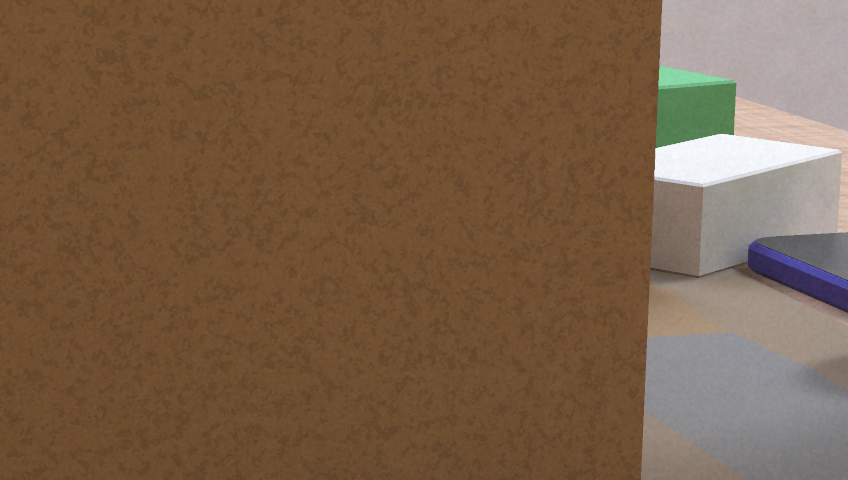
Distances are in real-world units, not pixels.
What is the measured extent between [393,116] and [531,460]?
0.202ft

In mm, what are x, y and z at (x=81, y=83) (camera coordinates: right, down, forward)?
(-51, -23, 385)

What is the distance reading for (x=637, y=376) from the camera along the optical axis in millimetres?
420

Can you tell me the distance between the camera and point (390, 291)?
405 mm

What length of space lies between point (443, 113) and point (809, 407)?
197 mm

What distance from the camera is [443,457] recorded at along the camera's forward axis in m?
0.413

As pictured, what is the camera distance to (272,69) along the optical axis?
393mm

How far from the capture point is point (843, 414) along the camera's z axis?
1.859ft

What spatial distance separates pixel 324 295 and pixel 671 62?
3.233 meters

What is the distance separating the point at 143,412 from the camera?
0.398 meters

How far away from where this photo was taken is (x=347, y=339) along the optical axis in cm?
40.5

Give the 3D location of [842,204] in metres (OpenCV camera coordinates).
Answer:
(0.132, -0.011, 0.813)

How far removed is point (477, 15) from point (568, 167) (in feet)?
0.095

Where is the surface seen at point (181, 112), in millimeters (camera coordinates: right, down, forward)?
(-37, -19, 390)

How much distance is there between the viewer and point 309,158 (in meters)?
0.397

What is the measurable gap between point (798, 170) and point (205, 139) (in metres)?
0.371

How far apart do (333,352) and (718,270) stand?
317mm

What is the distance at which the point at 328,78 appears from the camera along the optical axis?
0.395 meters
